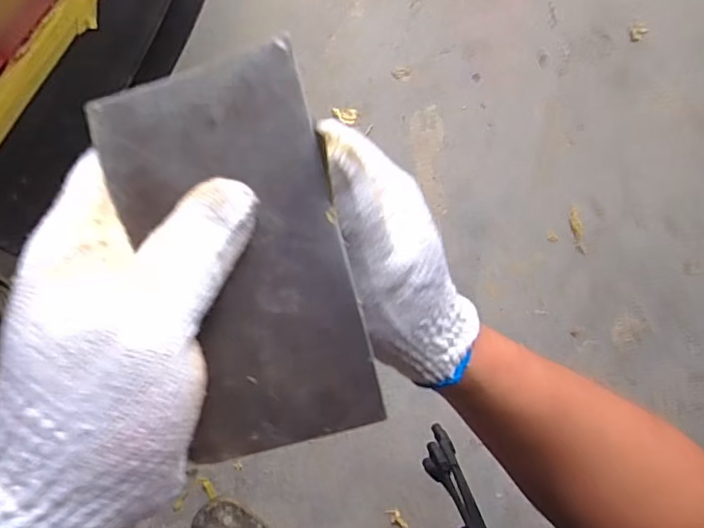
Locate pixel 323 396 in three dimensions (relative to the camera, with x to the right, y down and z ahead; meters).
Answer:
(-0.010, 0.045, 0.183)

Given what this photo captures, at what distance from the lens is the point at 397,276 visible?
0.765ft

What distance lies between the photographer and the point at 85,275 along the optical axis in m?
0.16

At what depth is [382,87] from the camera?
0.63 m

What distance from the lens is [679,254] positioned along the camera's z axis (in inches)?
22.96

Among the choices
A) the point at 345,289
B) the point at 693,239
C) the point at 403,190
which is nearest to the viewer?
the point at 345,289

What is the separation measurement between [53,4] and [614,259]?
0.54m

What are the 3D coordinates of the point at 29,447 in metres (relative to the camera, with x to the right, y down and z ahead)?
(-0.089, 0.051, 0.148)

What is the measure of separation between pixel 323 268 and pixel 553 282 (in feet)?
1.50

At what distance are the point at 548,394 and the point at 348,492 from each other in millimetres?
381

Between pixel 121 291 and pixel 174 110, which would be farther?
pixel 174 110

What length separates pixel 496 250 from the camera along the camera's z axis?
0.60 metres

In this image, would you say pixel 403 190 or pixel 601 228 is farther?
pixel 601 228

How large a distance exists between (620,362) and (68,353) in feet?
1.86

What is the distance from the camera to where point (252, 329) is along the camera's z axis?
0.616ft

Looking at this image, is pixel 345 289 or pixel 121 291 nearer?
pixel 121 291

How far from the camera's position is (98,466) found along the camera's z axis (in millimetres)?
149

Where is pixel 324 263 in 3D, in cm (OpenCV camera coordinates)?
(-1.0, 0.0, 19.0)

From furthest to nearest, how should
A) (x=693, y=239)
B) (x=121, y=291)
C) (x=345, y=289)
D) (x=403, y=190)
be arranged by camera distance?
(x=693, y=239) → (x=403, y=190) → (x=345, y=289) → (x=121, y=291)

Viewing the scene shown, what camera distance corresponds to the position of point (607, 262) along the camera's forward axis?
23.01 inches

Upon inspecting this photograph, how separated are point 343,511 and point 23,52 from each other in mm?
529

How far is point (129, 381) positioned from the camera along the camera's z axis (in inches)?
5.81

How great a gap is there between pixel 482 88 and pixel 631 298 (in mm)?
279
